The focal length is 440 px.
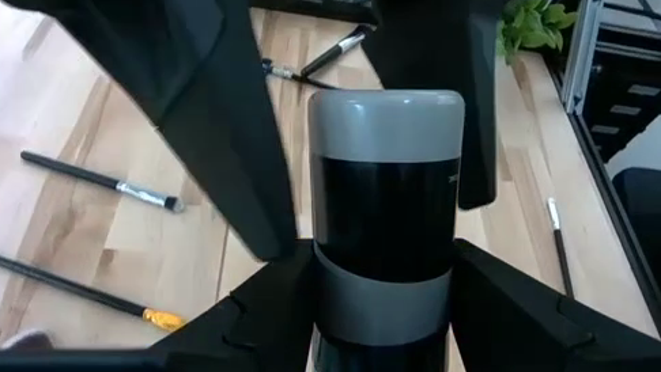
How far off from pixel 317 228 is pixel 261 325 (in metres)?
0.031

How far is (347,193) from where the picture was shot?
8.4cm

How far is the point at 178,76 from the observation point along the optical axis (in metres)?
0.073

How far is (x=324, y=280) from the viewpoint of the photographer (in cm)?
9.2

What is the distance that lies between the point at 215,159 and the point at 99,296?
10.93 inches

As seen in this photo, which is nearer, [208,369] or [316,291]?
[208,369]

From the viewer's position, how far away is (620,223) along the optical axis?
0.425 metres

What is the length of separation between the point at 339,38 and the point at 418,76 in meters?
0.406

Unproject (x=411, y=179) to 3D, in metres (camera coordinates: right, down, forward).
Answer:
(0.015, -0.001, 0.081)

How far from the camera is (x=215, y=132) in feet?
0.243

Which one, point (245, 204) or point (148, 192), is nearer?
point (245, 204)

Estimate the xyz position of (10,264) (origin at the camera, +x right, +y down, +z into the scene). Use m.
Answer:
(-0.219, 0.054, 0.306)

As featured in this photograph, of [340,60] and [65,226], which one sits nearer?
[65,226]

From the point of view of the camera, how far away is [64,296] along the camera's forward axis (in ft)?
0.993

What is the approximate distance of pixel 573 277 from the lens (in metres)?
0.381

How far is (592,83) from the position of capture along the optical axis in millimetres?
606

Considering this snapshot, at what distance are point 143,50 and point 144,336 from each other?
267mm
